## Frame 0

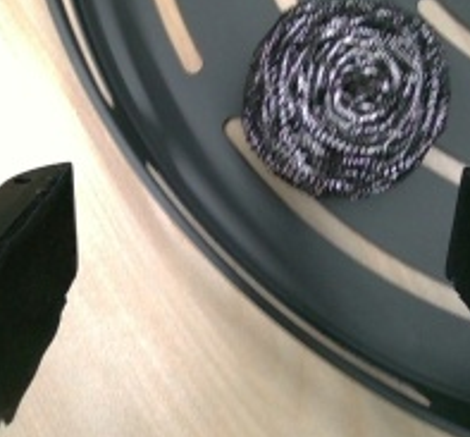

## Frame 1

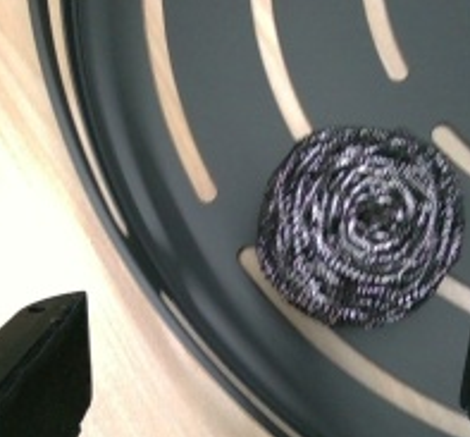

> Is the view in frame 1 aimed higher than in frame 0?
yes
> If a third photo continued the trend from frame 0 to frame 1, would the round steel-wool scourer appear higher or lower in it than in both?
lower
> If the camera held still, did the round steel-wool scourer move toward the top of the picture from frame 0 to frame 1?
no
